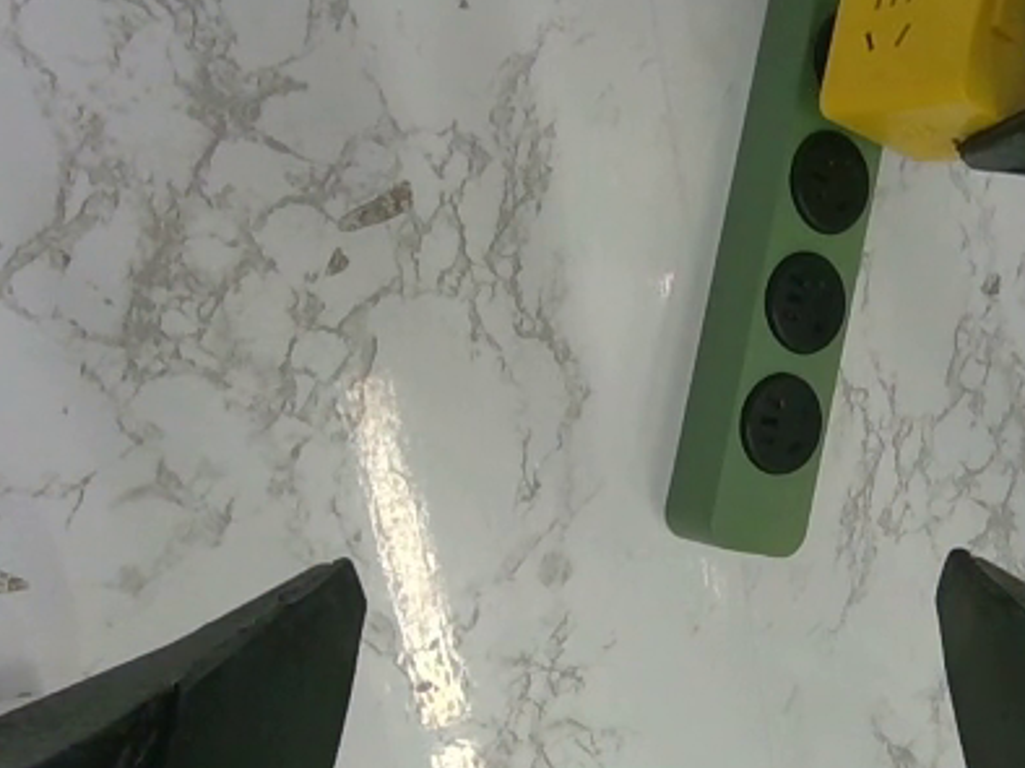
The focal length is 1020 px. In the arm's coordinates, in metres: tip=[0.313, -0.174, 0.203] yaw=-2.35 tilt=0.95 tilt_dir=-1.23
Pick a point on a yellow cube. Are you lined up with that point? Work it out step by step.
Yellow cube: at (963, 24)
Spot straight below the gripper: (328, 485)
Gap right in the picture ~ 0.160 m
Gap up in the picture ~ 0.135 m
Picture right, in the arm's axes = (cos(yaw), sin(yaw)) = (cos(-2.35), sin(-2.35)) = (-0.703, -0.711)
Picture up, in the arm's axes = (-sin(yaw), cos(yaw)) = (0.711, -0.703)
Move = gap right * picture right + gap up * picture up = 0.160 * (-0.703, -0.711) + 0.135 * (0.711, -0.703) = (-0.016, -0.209) m
Target = tip + move = (0.313, -0.174) + (-0.016, -0.209) = (0.297, -0.383) m
Distance to move = sqrt((-0.016)**2 + (-0.209)**2) = 0.210 m
Lined up (within 0.02 m)? 0.210 >= 0.02, so no
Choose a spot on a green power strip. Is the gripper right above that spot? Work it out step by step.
Green power strip: at (802, 191)
Spot straight below the gripper: (328, 485)
Gap right in the picture ~ 0.159 m
Gap up in the picture ~ 0.099 m
Picture right, in the arm's axes = (cos(yaw), sin(yaw)) = (cos(-2.35), sin(-2.35)) = (-0.703, -0.711)
Picture up, in the arm's axes = (-sin(yaw), cos(yaw)) = (0.711, -0.703)
Move = gap right * picture right + gap up * picture up = 0.159 * (-0.703, -0.711) + 0.099 * (0.711, -0.703) = (-0.041, -0.183) m
Target = tip + move = (0.313, -0.174) + (-0.041, -0.183) = (0.272, -0.357) m
Distance to move = sqrt((-0.041)**2 + (-0.183)**2) = 0.188 m
Lined up (within 0.02 m)? 0.188 >= 0.02, so no
